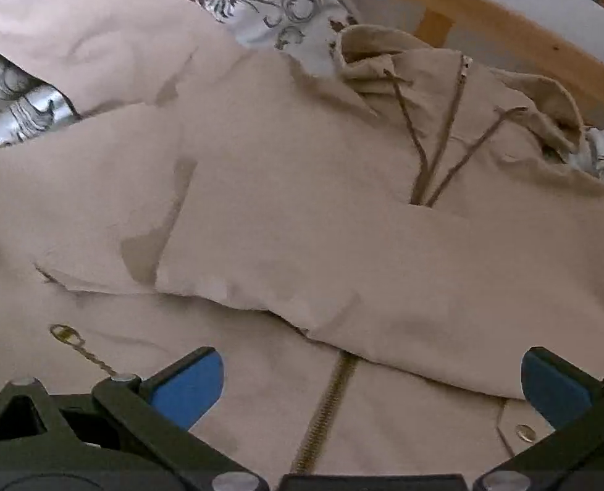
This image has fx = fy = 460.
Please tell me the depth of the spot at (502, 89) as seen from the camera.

approx. 47.2 centimeters

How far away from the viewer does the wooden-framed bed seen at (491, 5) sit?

approx. 57.8 centimeters

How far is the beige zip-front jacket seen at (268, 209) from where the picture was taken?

approx. 35.2 centimeters

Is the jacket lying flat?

Yes, with a sleeve folded across it.

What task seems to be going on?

Folding a garment.

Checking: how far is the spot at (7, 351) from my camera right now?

approx. 18.9 centimeters

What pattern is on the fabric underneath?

Dark swirling scrolls on a pale background.

